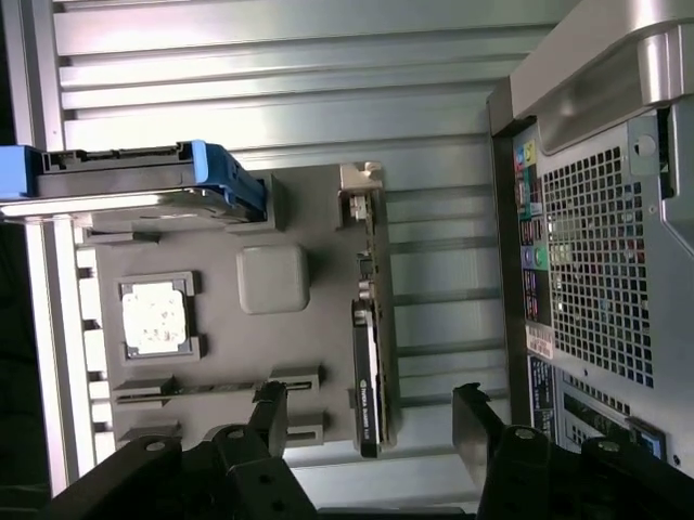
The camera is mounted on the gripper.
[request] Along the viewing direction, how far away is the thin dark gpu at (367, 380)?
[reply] 24.6 centimetres.
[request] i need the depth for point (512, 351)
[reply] 31.2 centimetres.
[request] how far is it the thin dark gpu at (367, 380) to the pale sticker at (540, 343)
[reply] 12.9 centimetres.
